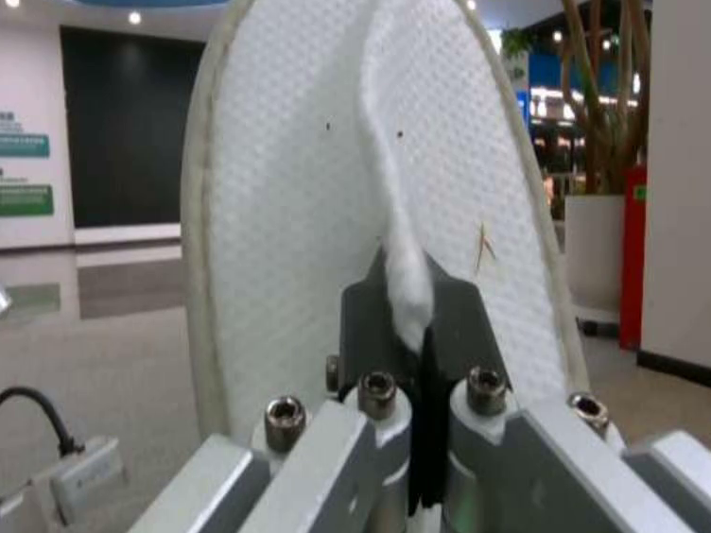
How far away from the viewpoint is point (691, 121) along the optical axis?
1.481 metres

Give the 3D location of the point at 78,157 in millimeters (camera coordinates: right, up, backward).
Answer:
(-3099, 920, -5133)

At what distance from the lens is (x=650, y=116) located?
159.0 centimetres

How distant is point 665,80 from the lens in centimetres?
155.2

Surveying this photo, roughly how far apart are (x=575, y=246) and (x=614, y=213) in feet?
0.666

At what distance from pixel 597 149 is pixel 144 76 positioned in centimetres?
496.8

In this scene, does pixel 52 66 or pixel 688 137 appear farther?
pixel 52 66

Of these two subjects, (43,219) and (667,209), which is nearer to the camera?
(667,209)

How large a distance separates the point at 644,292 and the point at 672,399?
14.25 inches

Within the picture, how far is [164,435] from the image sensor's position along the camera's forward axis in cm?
141.1

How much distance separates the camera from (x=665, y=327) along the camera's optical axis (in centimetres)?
158.3

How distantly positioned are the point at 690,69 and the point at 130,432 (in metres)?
2.012

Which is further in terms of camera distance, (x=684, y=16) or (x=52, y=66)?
(x=52, y=66)

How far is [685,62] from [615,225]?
0.583m

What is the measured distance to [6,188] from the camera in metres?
4.899

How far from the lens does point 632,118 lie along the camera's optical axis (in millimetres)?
2061

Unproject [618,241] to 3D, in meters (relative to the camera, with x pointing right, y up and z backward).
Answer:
(1.135, 0.081, -1.940)

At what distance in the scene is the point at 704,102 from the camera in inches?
56.96

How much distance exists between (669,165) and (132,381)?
81.45 inches

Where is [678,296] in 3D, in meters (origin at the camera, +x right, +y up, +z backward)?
(1.109, -0.077, -1.538)

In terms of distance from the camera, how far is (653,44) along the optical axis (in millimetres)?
1584
